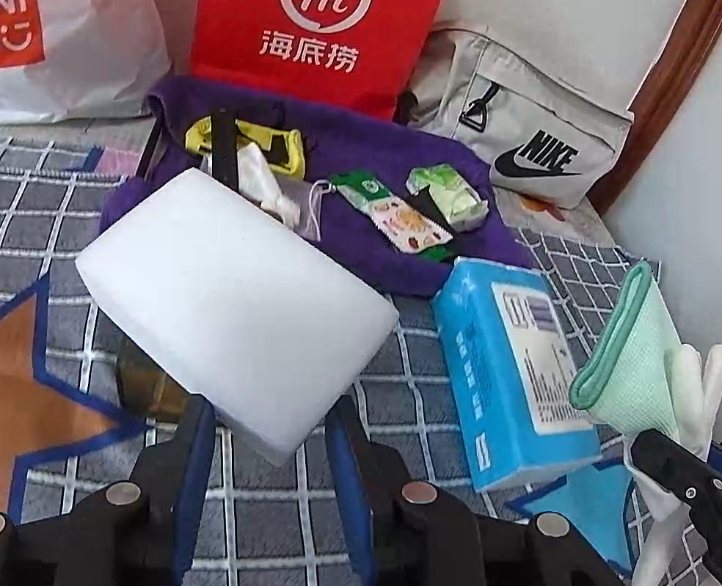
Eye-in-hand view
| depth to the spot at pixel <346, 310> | 11.1 cm |
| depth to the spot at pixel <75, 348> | 22.2 cm |
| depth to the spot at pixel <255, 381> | 9.9 cm |
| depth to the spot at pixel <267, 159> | 36.1 cm |
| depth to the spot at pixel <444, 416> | 30.1 cm |
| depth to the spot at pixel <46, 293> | 23.4 cm |
